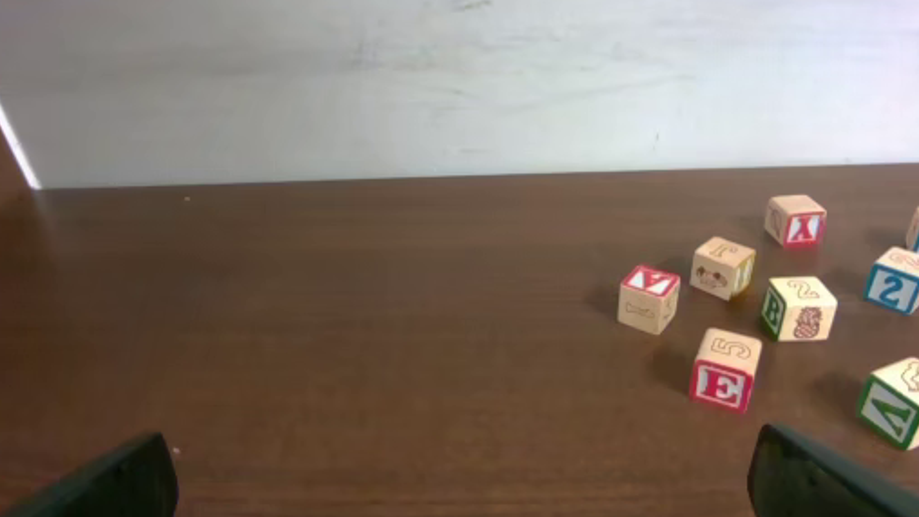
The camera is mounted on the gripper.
**In a Ken Burns effect going from the pale block @ [724, 259] to the cube @ [912, 398], does the view drift right or left?
[A] right
[B] left**
[A]

**Pushing the cube @ [912, 398] away from the pale block @ [724, 259]: left or right, camera view?
[A] right
[B] left**
[A]

